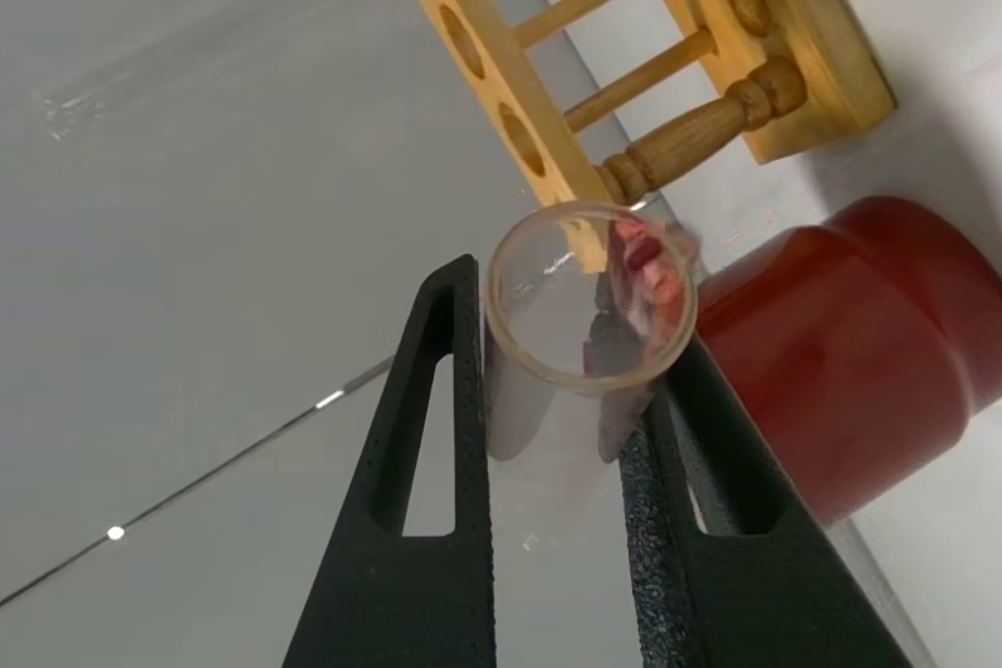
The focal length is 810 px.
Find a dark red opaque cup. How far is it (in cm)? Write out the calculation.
Position in the image: (861, 328)
Edges: (799, 227), (941, 452)
Apparent size = √((941 - 799)² + (452 - 227)²) = 266 px
Physical size ≈ 7.3 cm
Distance from the camera = focal length × physical size / apparent size = 810 × 7.3 / 266 = 22.2 cm
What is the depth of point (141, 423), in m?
0.420
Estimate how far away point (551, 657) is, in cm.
44.5
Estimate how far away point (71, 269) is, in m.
0.411
